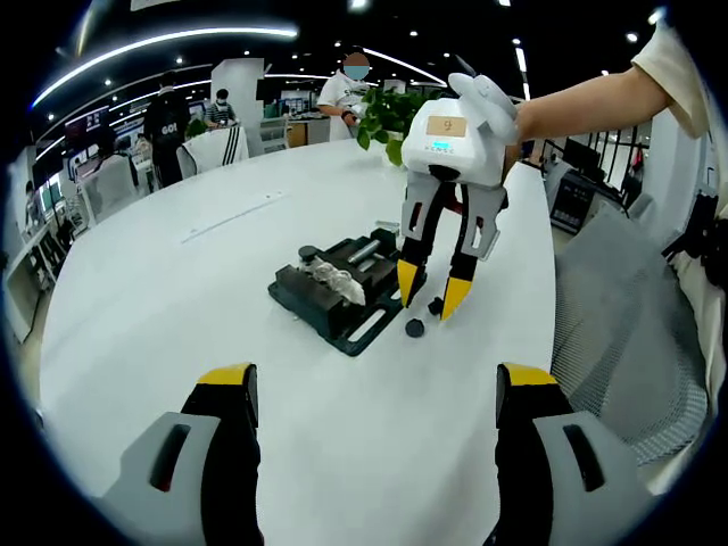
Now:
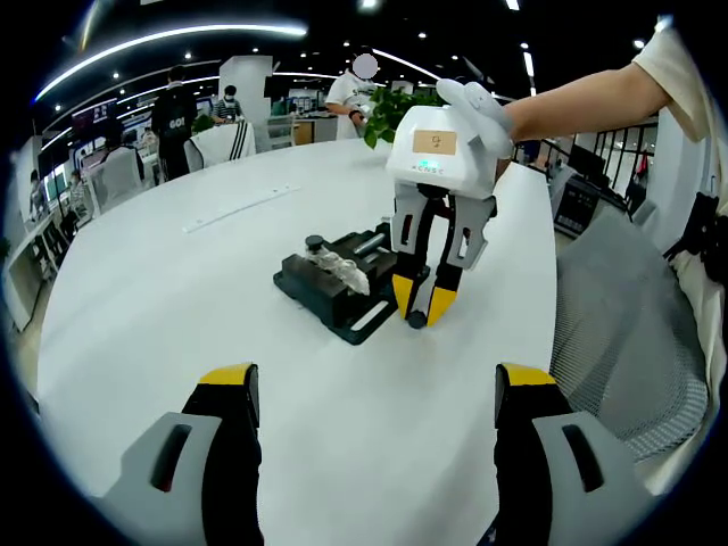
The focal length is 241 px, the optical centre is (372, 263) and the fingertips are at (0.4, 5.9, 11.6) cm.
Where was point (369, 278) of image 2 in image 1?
[364, 288]
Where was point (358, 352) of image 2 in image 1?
[357, 362]
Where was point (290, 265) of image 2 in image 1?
[284, 276]
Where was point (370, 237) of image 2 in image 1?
[365, 244]
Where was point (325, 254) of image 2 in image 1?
[319, 264]
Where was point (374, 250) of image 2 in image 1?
[370, 257]
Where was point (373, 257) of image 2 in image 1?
[369, 264]
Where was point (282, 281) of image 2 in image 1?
[277, 292]
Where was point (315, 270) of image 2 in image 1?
[310, 281]
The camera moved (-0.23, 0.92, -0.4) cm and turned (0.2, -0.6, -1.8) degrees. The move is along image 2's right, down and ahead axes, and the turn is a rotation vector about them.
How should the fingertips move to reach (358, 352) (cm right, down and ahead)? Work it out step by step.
Match in image 1: (357, 362)
Lens distortion: too large to triangulate
Depth by eye ≈ 20.6 cm
Right of the camera ≈ -1.2 cm
Down from the camera ≈ 8.0 cm
Offset = (right, down, depth) − fingertips = (-1.2, 8.0, 20.6) − (0.4, 5.9, 11.6) = (-1.6, 2.1, 9.0) cm
Would closing now pinch that exact spot? no
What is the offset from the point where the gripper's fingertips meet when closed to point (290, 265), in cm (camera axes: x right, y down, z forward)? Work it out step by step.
Match in image 1: (284, 276)
Lens distortion: small
Without the rotation = (284, 276) rotated by (-0.2, 0.6, 1.8) degrees = (286, 274)
Disparity in y = 274 − 265 = 9 px, too small to triangulate
Depth by eye ≈ 23.2 cm
Right of the camera ≈ -8.2 cm
Down from the camera ≈ 0.2 cm
Offset = (right, down, depth) − fingertips = (-8.2, 0.2, 23.2) − (0.4, 5.9, 11.6) = (-8.6, -5.7, 11.6) cm
Would closing now pinch that exact spot? no
